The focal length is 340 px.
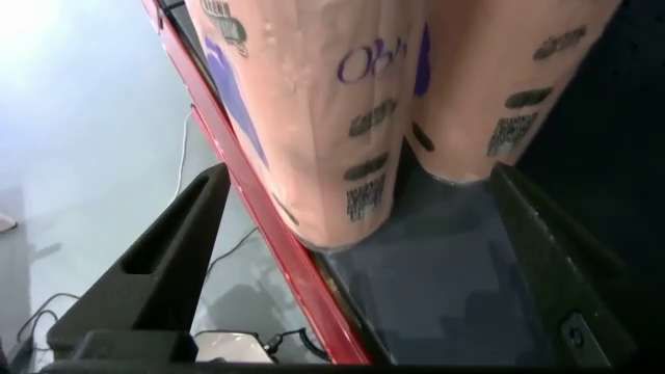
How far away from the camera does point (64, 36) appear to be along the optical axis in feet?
6.021

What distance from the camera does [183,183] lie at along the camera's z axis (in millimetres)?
1363

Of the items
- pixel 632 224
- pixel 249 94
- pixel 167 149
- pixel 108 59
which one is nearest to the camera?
pixel 249 94

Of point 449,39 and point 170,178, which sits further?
point 170,178

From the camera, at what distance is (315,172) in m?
0.159

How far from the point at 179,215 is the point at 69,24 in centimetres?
245.7

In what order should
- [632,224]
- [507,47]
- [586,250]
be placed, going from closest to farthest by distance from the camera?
[586,250] < [507,47] < [632,224]

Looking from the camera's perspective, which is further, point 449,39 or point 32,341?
point 32,341

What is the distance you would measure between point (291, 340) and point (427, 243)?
2.800ft

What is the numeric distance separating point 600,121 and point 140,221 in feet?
4.616

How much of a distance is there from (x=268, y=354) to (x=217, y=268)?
430mm

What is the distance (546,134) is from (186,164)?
1.373 m

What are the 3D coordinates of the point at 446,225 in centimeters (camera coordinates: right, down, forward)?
(8.2, 2.9, 24.6)

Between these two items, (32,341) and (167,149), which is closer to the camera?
(32,341)

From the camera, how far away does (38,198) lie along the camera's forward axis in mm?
1372

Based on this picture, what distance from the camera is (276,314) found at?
3.624 ft

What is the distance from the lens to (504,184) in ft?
0.362

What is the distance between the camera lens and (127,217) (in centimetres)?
130.5

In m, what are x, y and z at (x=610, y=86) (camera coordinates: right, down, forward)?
(0.231, -0.082, 0.281)

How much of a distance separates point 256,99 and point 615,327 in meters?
0.123

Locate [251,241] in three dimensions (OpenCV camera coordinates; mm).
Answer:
(-291, 202, 1237)

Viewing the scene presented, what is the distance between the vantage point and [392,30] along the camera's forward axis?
10.8 cm

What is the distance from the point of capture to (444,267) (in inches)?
9.19
